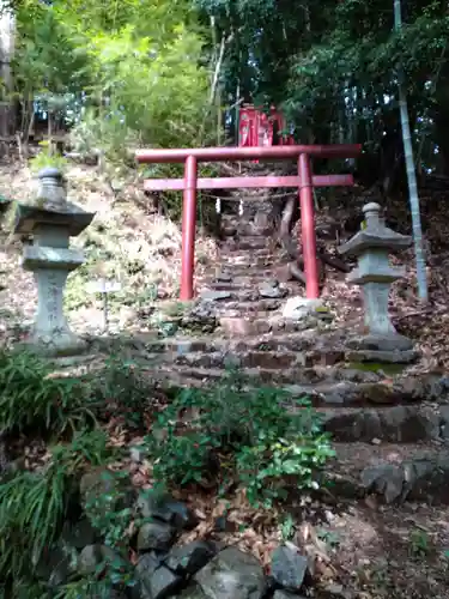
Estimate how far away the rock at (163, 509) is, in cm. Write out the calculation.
Edges: (137, 498), (197, 521)
Actual size ≈ 35.5 cm
Size in the image = √((197 - 137)² + (521 - 498)²) = 64 px
Focal length ≈ 390 px
Distance = focal length × actual size / size in the image = 390 × 35.5 / 64 = 216.3 cm
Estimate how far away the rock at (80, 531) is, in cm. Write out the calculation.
Edges: (64, 540), (92, 527)
Actual size ≈ 17.8 cm
Size in the image = √((92 - 64)² + (540 - 527)²) = 31 px
Distance = focal length × actual size / size in the image = 390 × 17.8 / 31 = 223.9 cm
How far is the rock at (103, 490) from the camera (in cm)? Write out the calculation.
Edges: (79, 492), (134, 492)
Actual size ≈ 31.9 cm
Size in the image = 134 - 79 = 55 px
Distance = focal length × actual size / size in the image = 390 × 31.9 / 55 = 226.2 cm
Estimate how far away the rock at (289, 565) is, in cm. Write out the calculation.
Edges: (288, 546), (288, 590)
Actual size ≈ 20.8 cm
Size in the image = 590 - 546 = 44 px
Distance = focal length × actual size / size in the image = 390 × 20.8 / 44 = 184.4 cm
